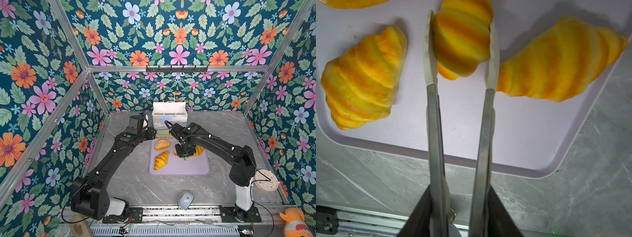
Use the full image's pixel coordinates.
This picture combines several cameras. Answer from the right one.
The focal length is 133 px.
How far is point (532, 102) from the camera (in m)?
0.19
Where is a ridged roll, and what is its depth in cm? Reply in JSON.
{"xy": [462, 39], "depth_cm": 11.8}
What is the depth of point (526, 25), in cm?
15.7
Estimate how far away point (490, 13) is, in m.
0.12
